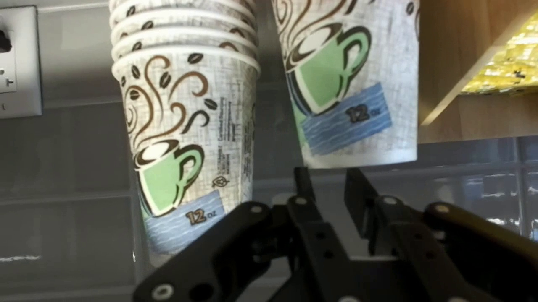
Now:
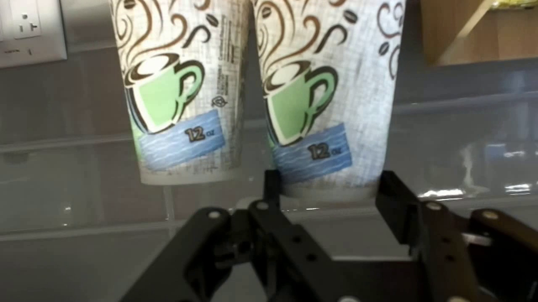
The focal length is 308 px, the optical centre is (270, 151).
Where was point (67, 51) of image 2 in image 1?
[42, 107]
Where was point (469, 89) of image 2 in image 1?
[438, 159]
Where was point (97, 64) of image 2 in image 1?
[72, 121]
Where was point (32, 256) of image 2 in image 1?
out of view
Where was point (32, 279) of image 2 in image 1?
out of view
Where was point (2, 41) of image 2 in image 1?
out of view
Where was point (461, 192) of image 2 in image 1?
hidden
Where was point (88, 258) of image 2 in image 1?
out of view
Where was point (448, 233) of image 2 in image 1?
on the gripper
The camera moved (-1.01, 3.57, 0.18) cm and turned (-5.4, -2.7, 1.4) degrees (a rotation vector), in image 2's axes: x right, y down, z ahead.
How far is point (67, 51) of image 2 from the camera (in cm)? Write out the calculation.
In image 1: (42, 107)
Lens distortion: small
With the camera's turn undone = (42, 107) rotated by (5.4, 2.7, -1.4) degrees = (59, 84)
Parallax in y = 84 - 51 = 33 px
Pixels from centre = 84 - 151 = -67 px
Depth = (focal length · move down - pixels from centre · move ahead) / parallax = (308 · 3.57 - (-67) · 0.18) / 33 = (1099.56 - (-12.06)) / 33 = 1111.62 / 33 = 33.7 cm
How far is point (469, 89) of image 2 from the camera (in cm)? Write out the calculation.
In image 1: (438, 159)
Lens distortion: small
With the camera's turn undone = (438, 159) rotated by (5.4, 2.7, -1.4) degrees = (458, 125)
Parallax in y = 125 - 89 = 36 px
Pixels from centre = 125 - 151 = -26 px
Depth = (focal length · move down - pixels from centre · move ahead) / parallax = (308 · 3.57 - (-26) · 0.18) / 36 = (1099.56 - (-4.68)) / 36 = 1104.24 / 36 = 30.7 cm
